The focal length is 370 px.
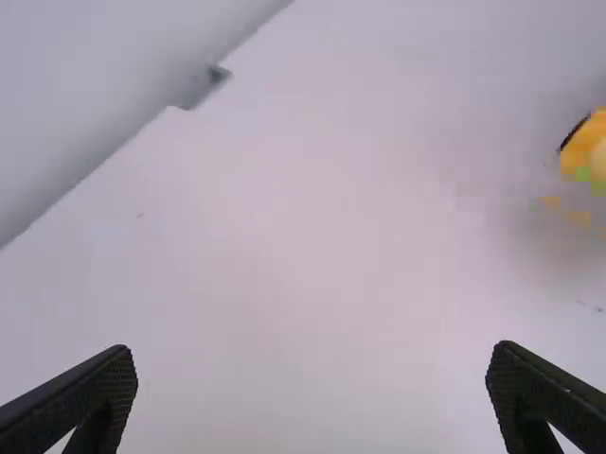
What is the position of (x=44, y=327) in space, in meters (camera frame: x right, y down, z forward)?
(-0.202, 0.074, 0.278)

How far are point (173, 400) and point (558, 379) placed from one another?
22.5 centimetres

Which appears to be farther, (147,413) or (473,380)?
(147,413)

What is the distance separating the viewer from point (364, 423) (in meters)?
0.207

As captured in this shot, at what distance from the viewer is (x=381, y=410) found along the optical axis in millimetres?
209

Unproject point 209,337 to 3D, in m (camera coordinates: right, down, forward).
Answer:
(-0.069, 0.072, 0.249)

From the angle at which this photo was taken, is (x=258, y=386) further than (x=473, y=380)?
Yes

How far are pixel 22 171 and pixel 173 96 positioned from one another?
0.165m

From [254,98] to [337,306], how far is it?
0.231 m

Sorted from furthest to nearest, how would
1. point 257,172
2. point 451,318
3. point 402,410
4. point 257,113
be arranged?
point 257,113 > point 257,172 > point 451,318 > point 402,410

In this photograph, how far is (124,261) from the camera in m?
0.295

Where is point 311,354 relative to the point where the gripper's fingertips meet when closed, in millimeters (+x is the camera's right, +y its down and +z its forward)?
(0, 43, 136)

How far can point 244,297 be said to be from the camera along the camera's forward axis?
25.9cm

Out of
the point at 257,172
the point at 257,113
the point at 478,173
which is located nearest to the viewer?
the point at 478,173

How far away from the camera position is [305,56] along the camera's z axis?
0.386m

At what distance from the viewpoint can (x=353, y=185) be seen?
0.951 feet

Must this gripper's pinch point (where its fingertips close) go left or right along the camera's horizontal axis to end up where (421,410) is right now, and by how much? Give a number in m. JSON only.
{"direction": "right", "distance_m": 0.061}

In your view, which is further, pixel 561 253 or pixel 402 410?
pixel 561 253

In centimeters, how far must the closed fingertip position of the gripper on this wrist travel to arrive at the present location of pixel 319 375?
14.0

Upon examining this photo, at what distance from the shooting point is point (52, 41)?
30.6cm

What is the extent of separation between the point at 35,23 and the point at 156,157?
133 mm

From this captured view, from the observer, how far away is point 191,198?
0.315 metres

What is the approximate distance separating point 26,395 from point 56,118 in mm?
351

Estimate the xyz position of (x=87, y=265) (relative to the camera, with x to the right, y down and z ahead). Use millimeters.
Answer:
(-183, 28, 300)

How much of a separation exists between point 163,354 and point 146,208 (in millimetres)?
132

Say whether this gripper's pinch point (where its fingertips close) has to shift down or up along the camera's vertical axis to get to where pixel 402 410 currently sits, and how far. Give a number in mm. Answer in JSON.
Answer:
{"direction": "down", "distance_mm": 67}

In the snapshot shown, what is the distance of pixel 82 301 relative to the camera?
0.283m
